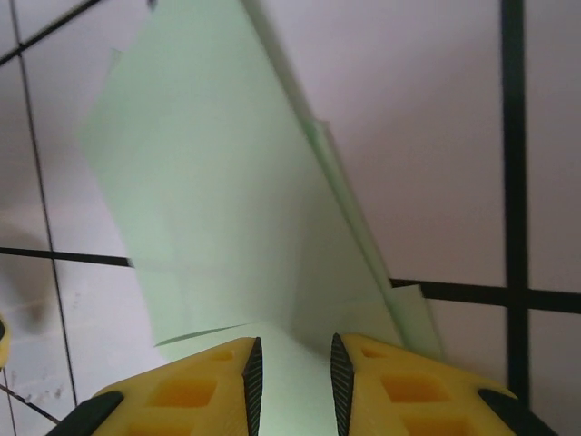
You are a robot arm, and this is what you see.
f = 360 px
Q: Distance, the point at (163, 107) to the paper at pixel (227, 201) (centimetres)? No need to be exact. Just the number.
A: 4
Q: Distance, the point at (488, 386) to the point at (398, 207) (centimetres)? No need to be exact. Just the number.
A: 4
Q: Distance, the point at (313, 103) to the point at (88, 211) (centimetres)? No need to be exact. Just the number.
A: 12
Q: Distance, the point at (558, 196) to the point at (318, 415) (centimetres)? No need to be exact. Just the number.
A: 8
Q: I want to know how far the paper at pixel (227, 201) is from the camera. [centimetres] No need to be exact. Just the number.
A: 11
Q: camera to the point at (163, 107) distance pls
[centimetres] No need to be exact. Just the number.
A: 12
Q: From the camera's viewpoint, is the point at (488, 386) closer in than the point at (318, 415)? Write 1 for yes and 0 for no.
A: 1
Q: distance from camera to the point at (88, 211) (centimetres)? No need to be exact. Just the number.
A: 16
